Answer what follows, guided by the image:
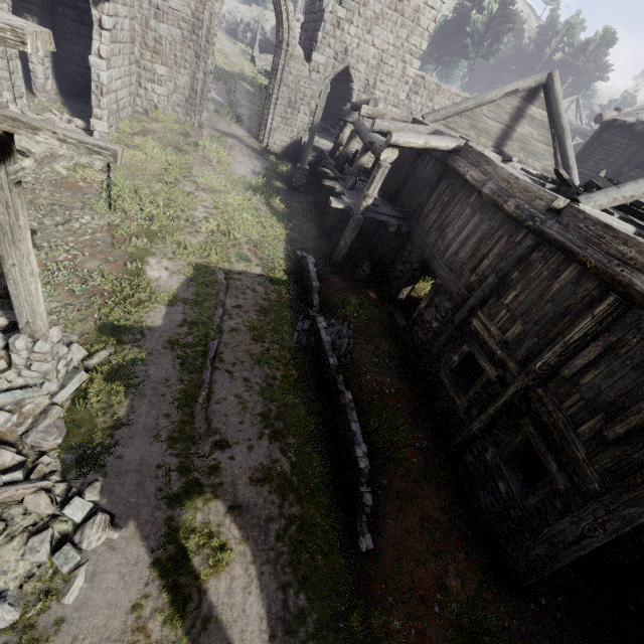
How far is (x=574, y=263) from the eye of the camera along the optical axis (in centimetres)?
645

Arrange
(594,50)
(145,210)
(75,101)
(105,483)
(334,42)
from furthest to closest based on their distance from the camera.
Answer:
1. (594,50)
2. (334,42)
3. (75,101)
4. (145,210)
5. (105,483)

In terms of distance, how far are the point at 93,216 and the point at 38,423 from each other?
7.18 meters

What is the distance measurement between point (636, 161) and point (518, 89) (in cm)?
973

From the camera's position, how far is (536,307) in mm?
6977

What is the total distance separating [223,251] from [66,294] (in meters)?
4.65

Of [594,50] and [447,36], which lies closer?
[447,36]

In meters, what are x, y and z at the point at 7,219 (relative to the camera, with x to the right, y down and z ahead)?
(-4.17, -1.36, 4.27)

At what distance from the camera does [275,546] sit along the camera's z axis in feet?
17.9

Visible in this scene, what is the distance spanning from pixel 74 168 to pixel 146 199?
3131 millimetres

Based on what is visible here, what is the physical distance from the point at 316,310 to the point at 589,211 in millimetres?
6840

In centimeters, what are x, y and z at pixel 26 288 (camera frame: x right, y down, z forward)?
(-450, -51, 491)

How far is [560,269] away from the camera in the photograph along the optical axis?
6668 mm

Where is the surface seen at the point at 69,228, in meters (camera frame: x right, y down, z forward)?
(-7.36, -2.72, 9.40)

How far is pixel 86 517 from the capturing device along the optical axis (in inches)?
193

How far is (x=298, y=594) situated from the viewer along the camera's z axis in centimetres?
514

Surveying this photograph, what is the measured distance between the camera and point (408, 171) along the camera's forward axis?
13.0 metres

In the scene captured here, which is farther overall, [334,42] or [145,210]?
[334,42]

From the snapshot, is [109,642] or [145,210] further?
[145,210]

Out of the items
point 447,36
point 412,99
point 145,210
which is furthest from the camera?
point 447,36

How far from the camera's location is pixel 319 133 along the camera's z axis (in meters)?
21.8

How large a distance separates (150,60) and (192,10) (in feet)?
10.1

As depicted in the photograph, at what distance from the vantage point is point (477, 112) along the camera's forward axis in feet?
46.1
